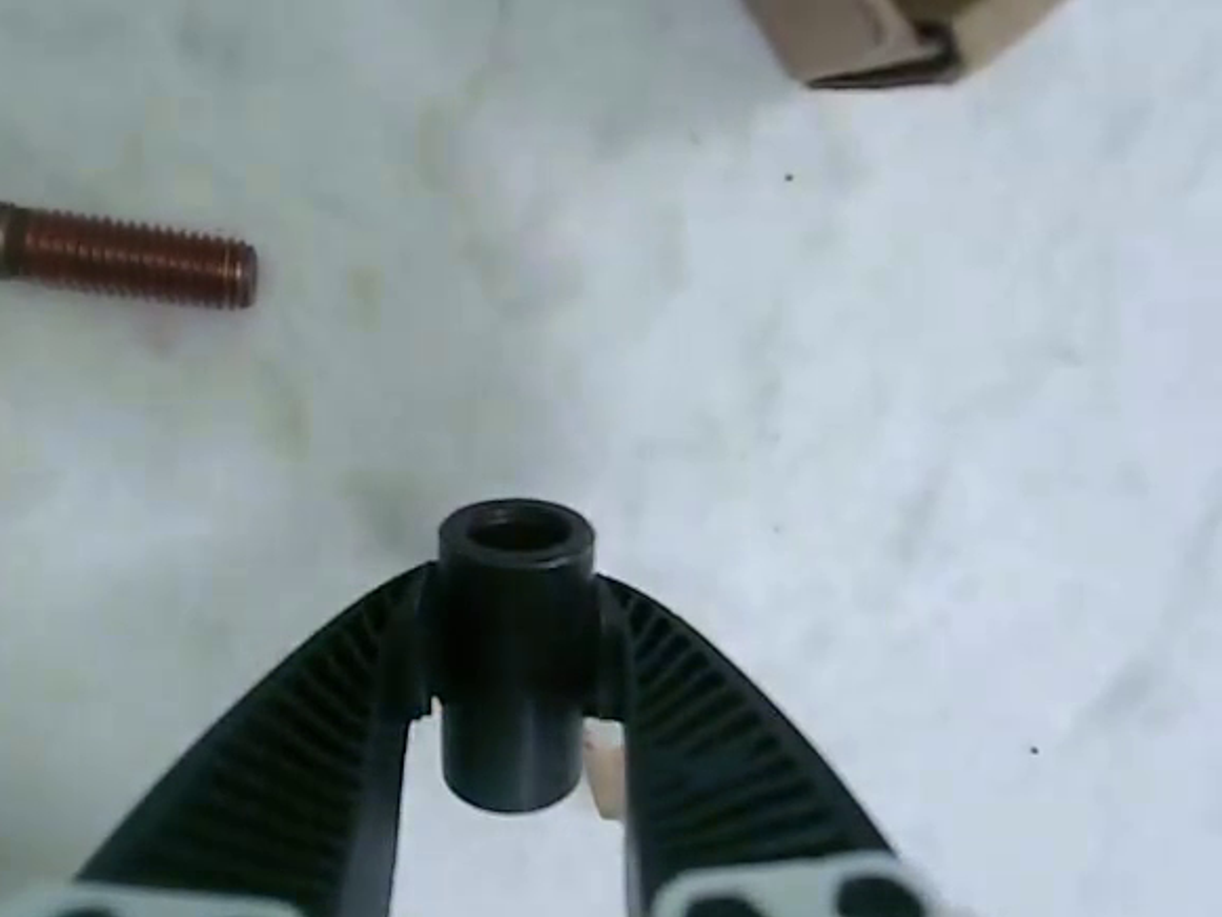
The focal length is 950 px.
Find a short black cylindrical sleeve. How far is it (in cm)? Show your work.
Location: (514, 669)
Edges: (517, 501), (517, 810)
Size in the image = 810 - 501 = 309 px
Real size ~ 4.2 cm
Distance from the camera = focal length * real size / size in the image = 950 * 4.2 / 309 = 12.9 cm
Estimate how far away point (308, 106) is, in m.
0.135
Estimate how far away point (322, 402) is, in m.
0.146
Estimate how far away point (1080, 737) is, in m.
0.173
